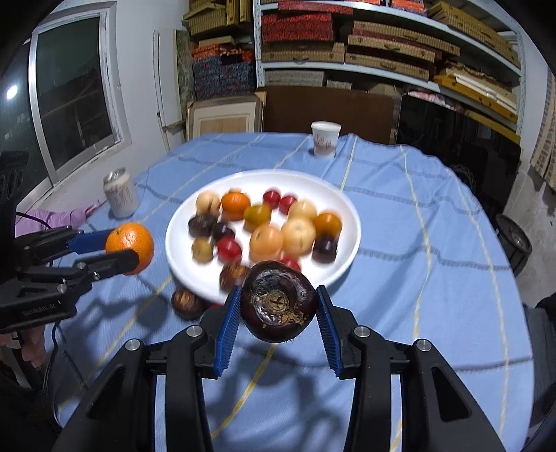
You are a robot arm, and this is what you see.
Question: From the camera, which is not to the right of the other, the dark brown fruit at (278, 298) or the can at (120, 192)?
Answer: The can.

Question: For someone standing in front of the camera and facing it, is the blue cloth at (429, 272) to their left or right?
Answer: Left.

Question: In a right-to-left scan of the image, is the can at (120, 192) met before or after the midpoint?
Answer: After.

